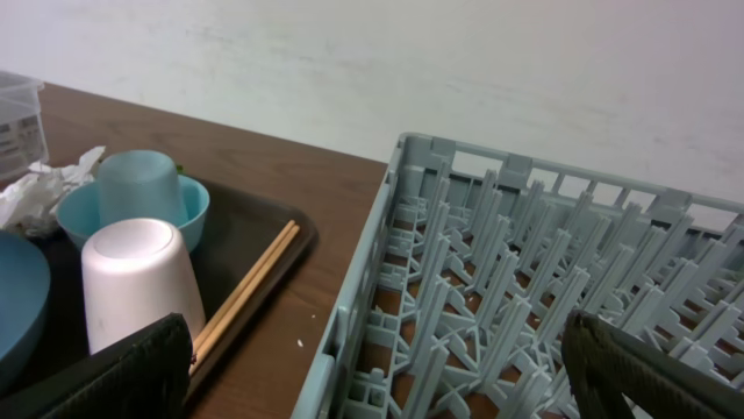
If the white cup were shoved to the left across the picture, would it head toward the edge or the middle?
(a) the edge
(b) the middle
(a)
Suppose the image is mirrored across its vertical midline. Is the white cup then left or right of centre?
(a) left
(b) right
(b)
